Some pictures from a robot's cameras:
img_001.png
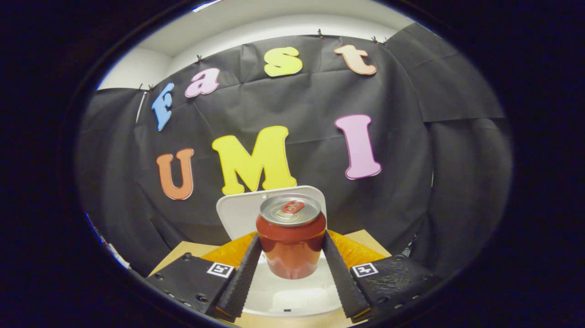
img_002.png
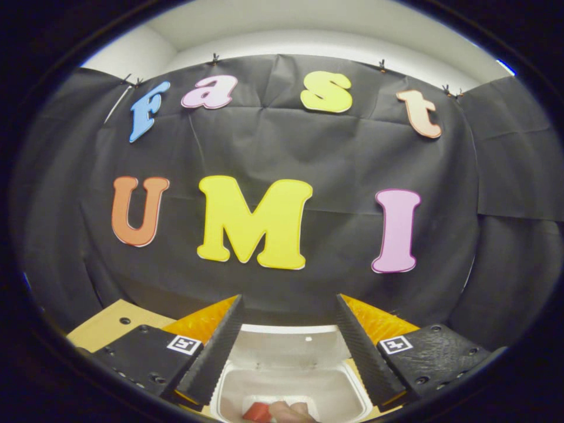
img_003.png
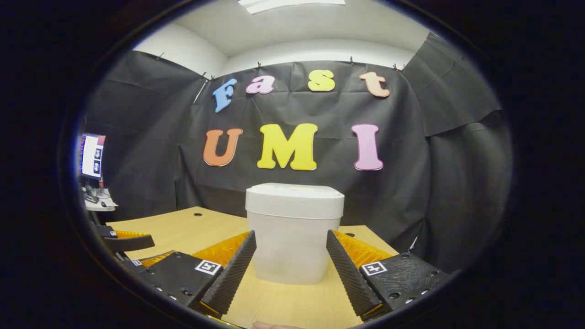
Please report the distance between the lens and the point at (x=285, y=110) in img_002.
Roughly 56.6 centimetres.
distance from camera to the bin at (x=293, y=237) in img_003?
Roughly 25.9 centimetres.
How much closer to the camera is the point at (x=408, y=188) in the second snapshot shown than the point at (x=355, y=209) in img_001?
11.6 centimetres.
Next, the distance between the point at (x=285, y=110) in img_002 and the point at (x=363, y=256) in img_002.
Roughly 60.9 centimetres.
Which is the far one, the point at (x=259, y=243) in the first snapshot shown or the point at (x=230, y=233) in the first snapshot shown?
The point at (x=230, y=233) in the first snapshot shown.
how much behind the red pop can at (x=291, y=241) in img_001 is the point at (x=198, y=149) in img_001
Roughly 50.3 centimetres.
